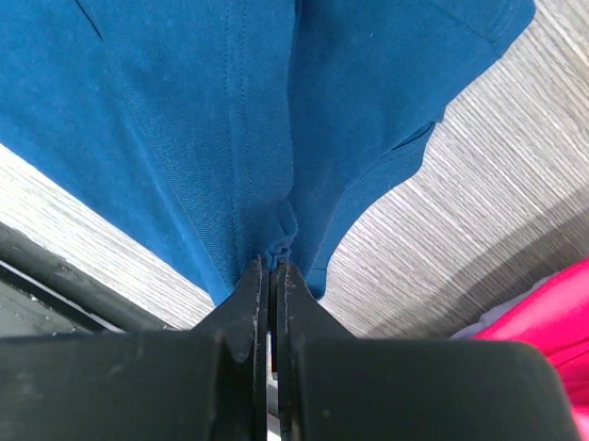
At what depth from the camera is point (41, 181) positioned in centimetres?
23.8

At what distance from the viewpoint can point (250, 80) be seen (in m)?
0.178

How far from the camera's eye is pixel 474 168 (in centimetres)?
24.1

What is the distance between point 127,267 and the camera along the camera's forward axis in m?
0.269

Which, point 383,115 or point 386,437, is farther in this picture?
point 383,115

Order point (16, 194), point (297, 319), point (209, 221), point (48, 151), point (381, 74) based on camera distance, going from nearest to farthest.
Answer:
1. point (297, 319)
2. point (209, 221)
3. point (381, 74)
4. point (48, 151)
5. point (16, 194)

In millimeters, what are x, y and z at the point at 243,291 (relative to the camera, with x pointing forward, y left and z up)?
(109, 13, -18)

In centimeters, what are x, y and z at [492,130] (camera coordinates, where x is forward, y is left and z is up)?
(23.1, -10.9, 5.0)

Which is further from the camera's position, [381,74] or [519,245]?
[519,245]

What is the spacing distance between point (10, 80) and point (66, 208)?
77mm

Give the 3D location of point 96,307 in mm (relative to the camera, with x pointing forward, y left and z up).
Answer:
(300, 145, -64)

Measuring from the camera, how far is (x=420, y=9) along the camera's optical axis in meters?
0.184

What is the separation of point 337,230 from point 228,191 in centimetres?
9.4

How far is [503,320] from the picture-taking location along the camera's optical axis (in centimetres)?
23.8

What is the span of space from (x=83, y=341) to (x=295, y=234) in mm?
135

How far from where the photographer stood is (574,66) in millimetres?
216

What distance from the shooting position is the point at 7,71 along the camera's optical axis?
0.653ft

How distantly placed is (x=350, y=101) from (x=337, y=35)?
3.0 cm

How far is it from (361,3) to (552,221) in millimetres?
177

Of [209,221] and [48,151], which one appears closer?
[209,221]

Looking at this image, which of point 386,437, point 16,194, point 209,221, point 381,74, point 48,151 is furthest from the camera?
point 16,194

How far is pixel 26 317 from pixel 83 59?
189 millimetres

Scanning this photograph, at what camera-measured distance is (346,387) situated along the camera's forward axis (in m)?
0.032
